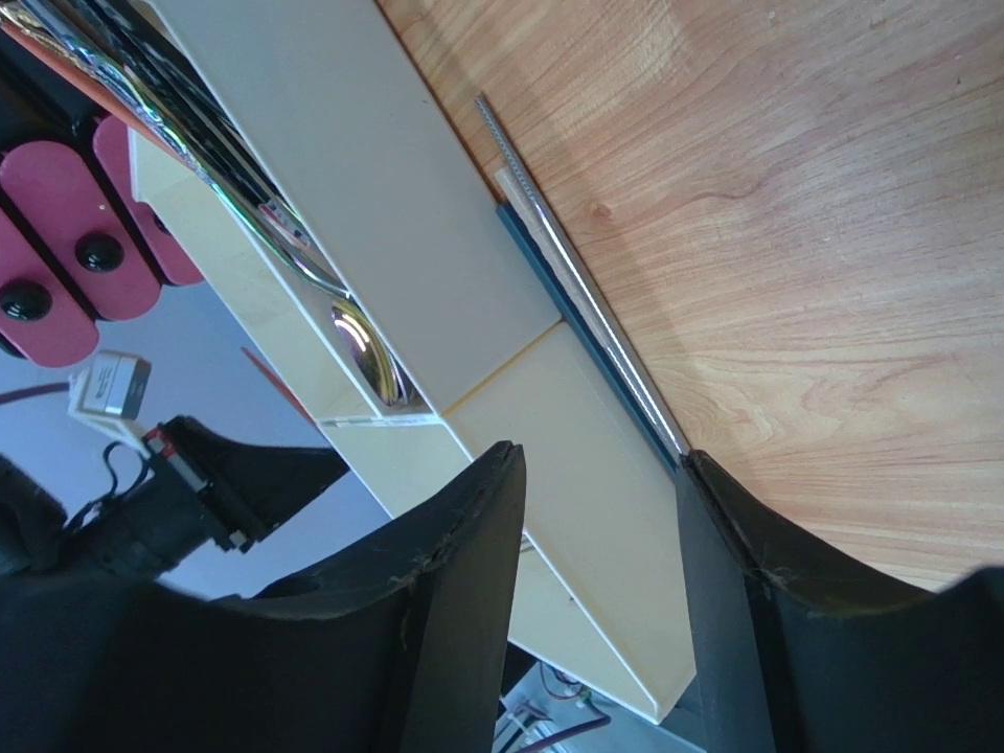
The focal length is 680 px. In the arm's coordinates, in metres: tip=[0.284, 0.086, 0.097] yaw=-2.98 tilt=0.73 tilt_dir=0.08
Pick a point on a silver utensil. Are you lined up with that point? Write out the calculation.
Silver utensil: pixel (591, 298)
Where the gripper would land if lowered straight down: (797, 269)
Error right in the picture: about -0.076 m
Error up in the picture: about -0.052 m
Picture right, in the arm's axes = (cos(yaw), sin(yaw)) = (cos(-2.98), sin(-2.98)) = (-0.987, -0.161)
Picture up, in the arm's axes = (-sin(yaw), cos(yaw)) = (0.161, -0.987)
Move = error right * picture right + error up * picture up = -0.076 * (-0.987, -0.161) + (-0.052) * (0.161, -0.987) = (0.067, 0.064) m
Target = tip + move = (0.284, 0.086) + (0.067, 0.064) = (0.351, 0.150) m
Length of the move = sqrt(0.067^2 + 0.064^2) = 0.093 m
Lined up (within 0.02 m)? 0.093 >= 0.02, so no
